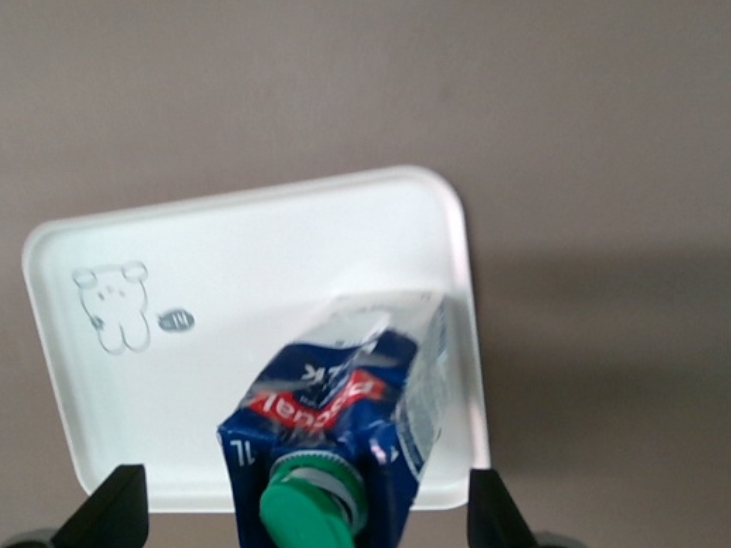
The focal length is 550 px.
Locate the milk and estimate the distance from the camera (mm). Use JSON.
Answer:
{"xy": [346, 421], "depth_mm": 183}

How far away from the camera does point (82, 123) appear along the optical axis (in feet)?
1.170

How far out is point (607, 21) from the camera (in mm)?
295

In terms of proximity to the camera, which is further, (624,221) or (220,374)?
(220,374)

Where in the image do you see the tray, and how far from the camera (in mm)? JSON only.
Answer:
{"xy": [247, 295], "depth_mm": 357}

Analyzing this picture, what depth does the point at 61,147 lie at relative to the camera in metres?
0.362

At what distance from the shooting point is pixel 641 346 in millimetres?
323

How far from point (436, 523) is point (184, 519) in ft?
0.615

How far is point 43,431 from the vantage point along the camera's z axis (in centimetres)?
40.8

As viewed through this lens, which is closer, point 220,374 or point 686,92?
point 686,92

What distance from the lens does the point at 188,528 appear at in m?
0.400

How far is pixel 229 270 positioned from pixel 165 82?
125mm

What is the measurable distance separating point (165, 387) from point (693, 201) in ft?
1.154

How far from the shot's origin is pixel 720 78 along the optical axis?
291 mm

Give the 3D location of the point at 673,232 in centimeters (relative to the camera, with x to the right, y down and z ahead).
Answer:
(17.2, -2.3, 30.9)

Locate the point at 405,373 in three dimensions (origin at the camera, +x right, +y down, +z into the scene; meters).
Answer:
(0.016, 0.039, 0.215)

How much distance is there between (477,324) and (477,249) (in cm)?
4.6

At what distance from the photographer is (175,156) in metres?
0.350

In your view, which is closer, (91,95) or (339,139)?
(339,139)
